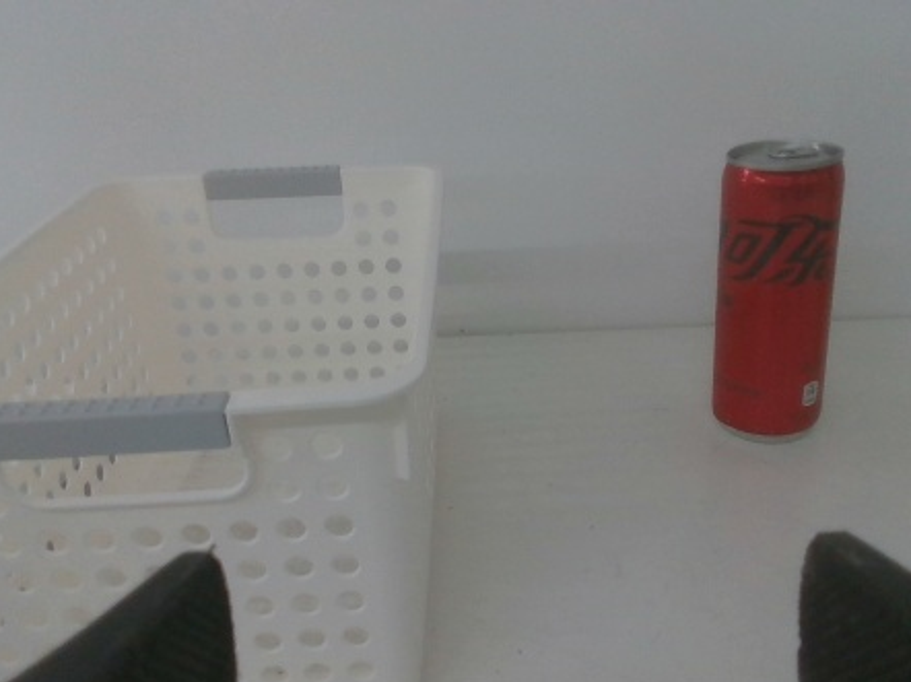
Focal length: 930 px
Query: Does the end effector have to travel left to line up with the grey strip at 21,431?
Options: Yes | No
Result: Yes
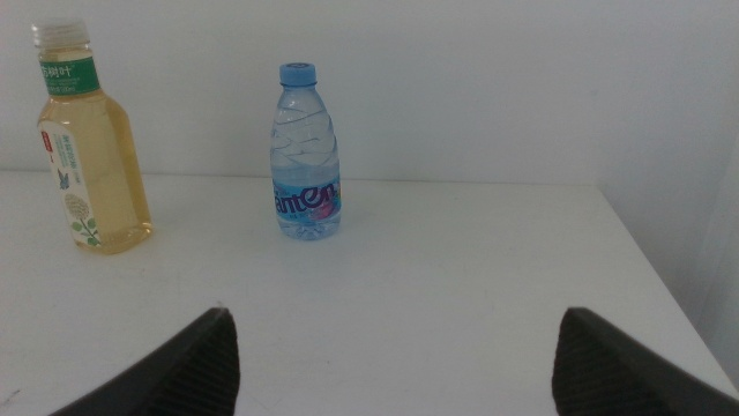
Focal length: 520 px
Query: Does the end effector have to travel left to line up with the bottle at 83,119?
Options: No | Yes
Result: Yes
